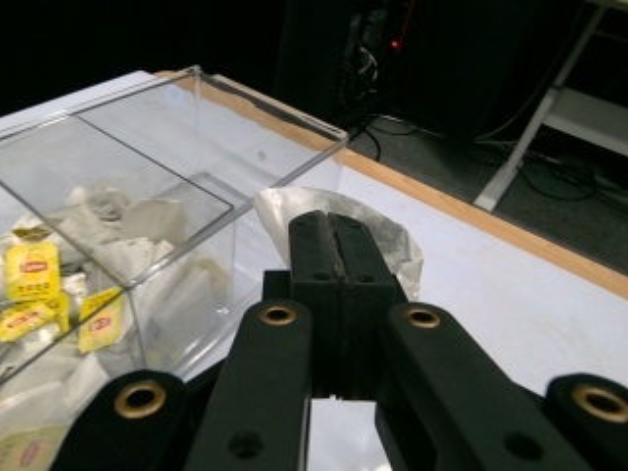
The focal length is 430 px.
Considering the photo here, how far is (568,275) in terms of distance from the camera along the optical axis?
400mm

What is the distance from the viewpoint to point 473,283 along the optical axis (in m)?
0.374

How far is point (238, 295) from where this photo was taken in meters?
0.289

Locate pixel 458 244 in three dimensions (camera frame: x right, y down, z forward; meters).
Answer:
(0.135, 0.008, 0.408)

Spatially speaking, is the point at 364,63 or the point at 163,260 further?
the point at 364,63

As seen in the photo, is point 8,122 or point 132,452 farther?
point 8,122

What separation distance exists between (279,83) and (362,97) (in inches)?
17.59

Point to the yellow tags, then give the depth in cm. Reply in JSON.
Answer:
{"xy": [32, 269], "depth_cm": 23.5}

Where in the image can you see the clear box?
(169,108)

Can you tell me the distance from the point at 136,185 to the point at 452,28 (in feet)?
5.420

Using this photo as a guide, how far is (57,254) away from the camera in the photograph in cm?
24.3

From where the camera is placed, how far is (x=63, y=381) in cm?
20.8

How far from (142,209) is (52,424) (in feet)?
0.386

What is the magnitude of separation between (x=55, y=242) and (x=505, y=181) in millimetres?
1719

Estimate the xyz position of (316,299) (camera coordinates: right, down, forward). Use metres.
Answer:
(0.000, 0.012, 0.082)

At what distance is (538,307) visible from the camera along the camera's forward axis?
1.201 ft

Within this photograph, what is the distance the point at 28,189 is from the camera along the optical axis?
0.258m

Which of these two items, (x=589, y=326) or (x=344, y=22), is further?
(x=344, y=22)

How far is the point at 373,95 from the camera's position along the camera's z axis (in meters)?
1.893
